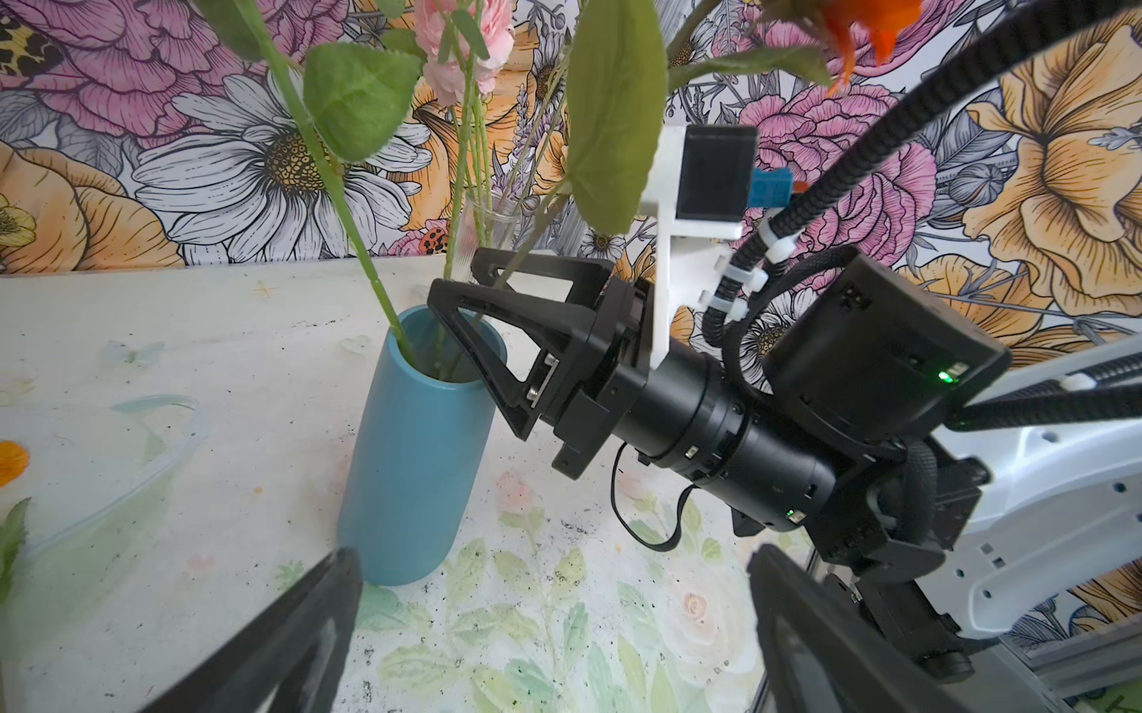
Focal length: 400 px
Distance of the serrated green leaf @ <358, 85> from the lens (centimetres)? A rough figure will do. 13 centimetres
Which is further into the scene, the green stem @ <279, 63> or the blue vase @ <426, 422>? the blue vase
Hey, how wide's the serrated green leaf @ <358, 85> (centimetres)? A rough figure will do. 4 centimetres
